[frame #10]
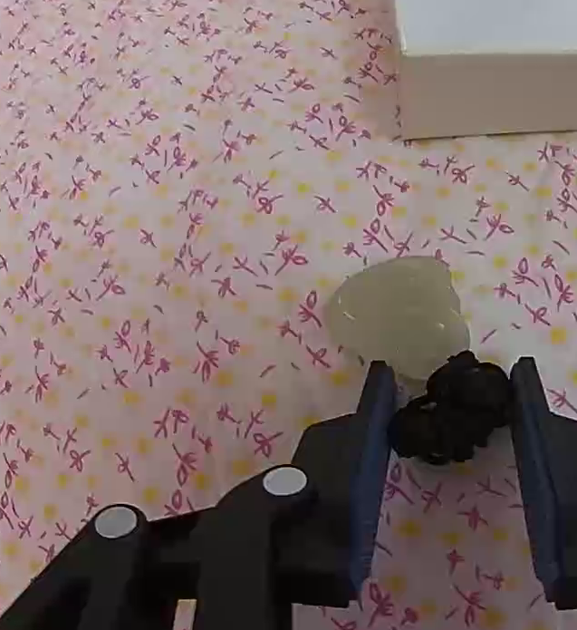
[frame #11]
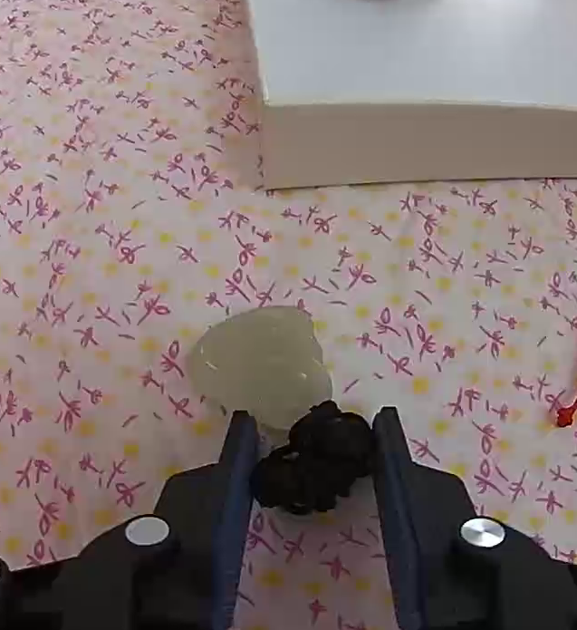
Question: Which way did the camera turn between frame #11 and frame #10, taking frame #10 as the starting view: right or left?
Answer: right

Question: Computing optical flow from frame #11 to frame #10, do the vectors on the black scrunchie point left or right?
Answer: right

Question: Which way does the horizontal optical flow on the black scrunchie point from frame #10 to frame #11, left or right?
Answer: left

